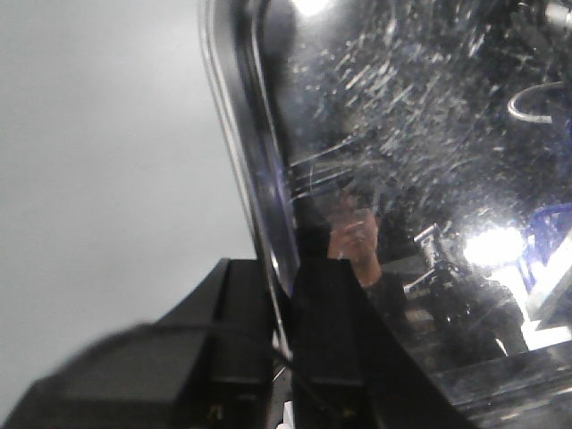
What's the straight distance from pixel [336, 110] over to the point at [402, 134]? No need to be exact.
24 millimeters

Tell me which of pixel [336, 110] and pixel [534, 324] is more distant from the lens.
Pixel [534, 324]

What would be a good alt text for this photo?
A blurry close-up from a gripper's camera shows a plain grey surface beside a dark, shiny, speckled one.

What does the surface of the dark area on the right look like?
It is glossy and black, with many small pale specks and bright reflections.

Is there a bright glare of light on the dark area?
Yes, there is.

